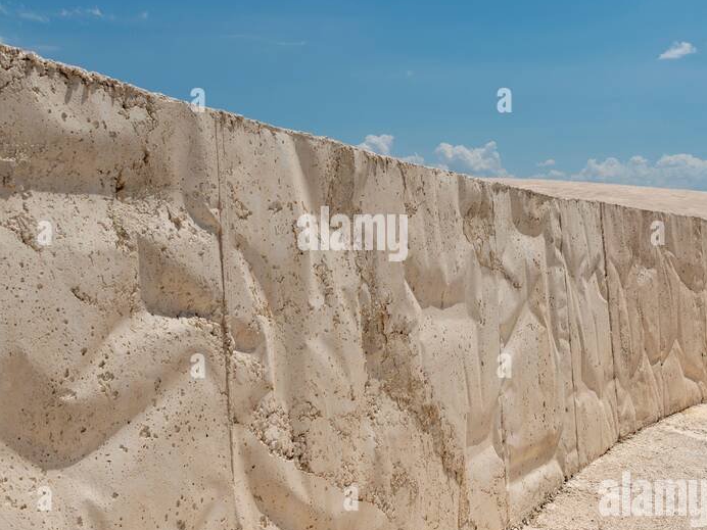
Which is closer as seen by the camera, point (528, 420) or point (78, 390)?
point (78, 390)

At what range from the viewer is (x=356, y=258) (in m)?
2.95

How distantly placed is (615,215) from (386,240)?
3.37 metres

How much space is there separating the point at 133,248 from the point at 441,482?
72.6 inches

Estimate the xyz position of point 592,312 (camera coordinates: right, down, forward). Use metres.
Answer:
(1.59, 0.32, 5.41)

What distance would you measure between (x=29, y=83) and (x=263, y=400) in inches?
43.1

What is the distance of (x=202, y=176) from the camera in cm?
231

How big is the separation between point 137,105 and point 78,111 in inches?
7.7

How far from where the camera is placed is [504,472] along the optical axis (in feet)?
13.1

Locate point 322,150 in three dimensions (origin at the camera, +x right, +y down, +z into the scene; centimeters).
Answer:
(-11, -40, 285)

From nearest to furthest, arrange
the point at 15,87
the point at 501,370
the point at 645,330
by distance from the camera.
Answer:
the point at 15,87 < the point at 501,370 < the point at 645,330

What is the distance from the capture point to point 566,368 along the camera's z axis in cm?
494

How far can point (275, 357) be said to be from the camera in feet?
8.17

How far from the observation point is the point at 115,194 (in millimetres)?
2064

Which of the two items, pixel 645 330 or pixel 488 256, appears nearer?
pixel 488 256

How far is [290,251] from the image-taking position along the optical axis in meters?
2.62

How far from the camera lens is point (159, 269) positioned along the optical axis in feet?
7.00

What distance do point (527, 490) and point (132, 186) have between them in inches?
117

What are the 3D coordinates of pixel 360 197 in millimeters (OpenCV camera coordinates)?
(25, -249, 3023)

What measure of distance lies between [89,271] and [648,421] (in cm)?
548

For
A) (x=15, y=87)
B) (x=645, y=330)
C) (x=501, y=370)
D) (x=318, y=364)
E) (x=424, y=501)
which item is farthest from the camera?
(x=645, y=330)

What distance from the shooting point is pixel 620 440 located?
5861 mm

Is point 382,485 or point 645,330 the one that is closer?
point 382,485
